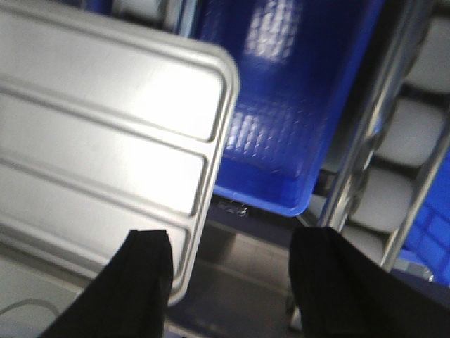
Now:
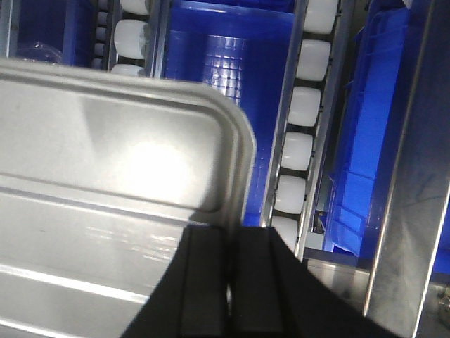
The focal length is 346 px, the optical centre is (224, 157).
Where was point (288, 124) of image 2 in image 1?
[408, 83]
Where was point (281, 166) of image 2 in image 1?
[381, 154]
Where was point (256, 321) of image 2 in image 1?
on the gripper
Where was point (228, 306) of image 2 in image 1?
on the gripper
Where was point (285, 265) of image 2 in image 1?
on the gripper
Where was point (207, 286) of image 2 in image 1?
on the gripper
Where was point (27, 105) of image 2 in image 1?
out of view
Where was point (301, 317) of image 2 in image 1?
on the gripper
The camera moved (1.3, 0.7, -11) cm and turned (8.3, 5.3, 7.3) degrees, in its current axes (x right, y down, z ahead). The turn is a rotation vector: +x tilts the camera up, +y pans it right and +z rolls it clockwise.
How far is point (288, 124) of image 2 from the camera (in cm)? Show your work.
Match in image 1: (408, 83)
Lens distortion: small
Without the rotation = (408, 83) rotated by (-8.3, -5.3, -7.3) degrees = (358, 117)
Parallax in x = 358 - 288 = 70 px
Pixels from centre = 358 - 224 = 134 px
Depth = (focal length * move right - pixels from centre * move ahead) / parallax = (346 * 1.3 - 134 * (-11)) / 70 = (449.8 - (-1474)) / 70 = 1923.8 / 70 = 27.5 cm
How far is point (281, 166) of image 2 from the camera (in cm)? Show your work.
Match in image 1: (381, 154)
Lens distortion: small
Without the rotation = (381, 154) rotated by (-8.3, -5.3, -7.3) degrees = (346, 186)
Parallax in x = 346 - 281 = 65 px
Pixels from centre = 346 - 224 = 122 px
Depth = (focal length * move right - pixels from centre * move ahead) / parallax = (346 * 1.3 - 122 * (-11)) / 65 = (449.8 - (-1342)) / 65 = 1791.8 / 65 = 27.6 cm
